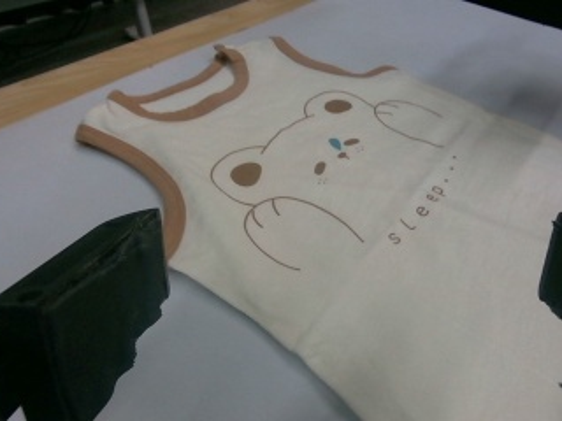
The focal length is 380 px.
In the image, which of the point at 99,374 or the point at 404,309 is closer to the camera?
the point at 99,374

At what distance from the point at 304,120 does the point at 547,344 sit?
223mm

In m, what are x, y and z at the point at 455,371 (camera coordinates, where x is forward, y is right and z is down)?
(0.172, 0.083, 0.076)

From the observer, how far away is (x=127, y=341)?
74 millimetres

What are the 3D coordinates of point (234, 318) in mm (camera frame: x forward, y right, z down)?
(195, -23, 54)

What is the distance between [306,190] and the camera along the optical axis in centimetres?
25.4

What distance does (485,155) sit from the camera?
27.6cm

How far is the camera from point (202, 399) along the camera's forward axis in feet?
0.558

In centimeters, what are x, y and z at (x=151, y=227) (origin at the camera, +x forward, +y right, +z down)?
(8.2, -2.6, 0.3)

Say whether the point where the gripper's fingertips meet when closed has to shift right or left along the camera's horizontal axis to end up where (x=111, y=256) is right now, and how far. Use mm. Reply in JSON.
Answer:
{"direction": "left", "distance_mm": 51}

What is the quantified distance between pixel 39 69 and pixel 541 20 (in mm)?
1805

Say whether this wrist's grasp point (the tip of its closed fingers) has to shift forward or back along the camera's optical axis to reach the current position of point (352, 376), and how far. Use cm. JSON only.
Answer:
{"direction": "forward", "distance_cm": 6.0}

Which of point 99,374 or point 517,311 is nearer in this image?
point 99,374

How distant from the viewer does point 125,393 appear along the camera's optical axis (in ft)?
0.567

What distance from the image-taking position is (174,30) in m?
0.471

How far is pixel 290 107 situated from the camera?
1.052 feet

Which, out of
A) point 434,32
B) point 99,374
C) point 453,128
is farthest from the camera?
point 434,32

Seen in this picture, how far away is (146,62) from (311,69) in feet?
0.599

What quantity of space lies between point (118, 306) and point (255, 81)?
0.309m

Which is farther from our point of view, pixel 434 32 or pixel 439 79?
pixel 434 32

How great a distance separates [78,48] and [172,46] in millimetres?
1638

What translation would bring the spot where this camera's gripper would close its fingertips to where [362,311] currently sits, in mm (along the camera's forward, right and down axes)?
(82, 22, 45)

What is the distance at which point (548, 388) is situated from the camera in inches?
6.48

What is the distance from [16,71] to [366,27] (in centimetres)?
170.4

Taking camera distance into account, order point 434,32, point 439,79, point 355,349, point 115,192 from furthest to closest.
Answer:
point 434,32 → point 439,79 → point 115,192 → point 355,349

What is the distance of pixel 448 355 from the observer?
17.7cm

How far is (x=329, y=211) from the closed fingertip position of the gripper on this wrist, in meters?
0.129
